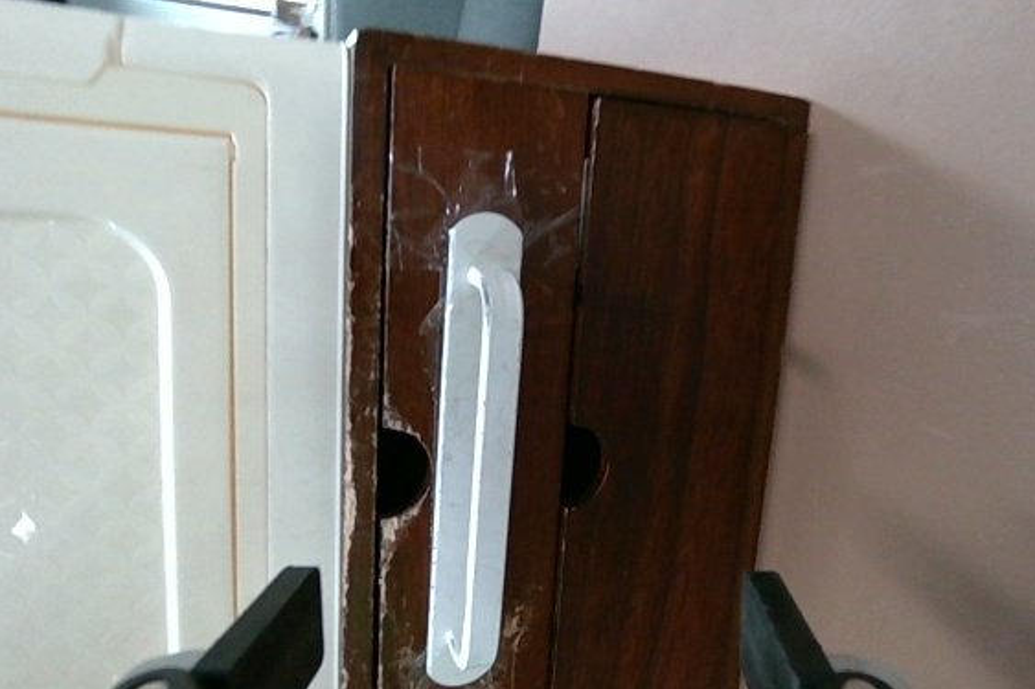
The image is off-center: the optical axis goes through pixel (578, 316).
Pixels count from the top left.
**What are the coordinates, in centimeters, of the white bar handle in a camera-centered frame with axes x right, y down, z forward?**
(-4.0, 5.2, 27.2)

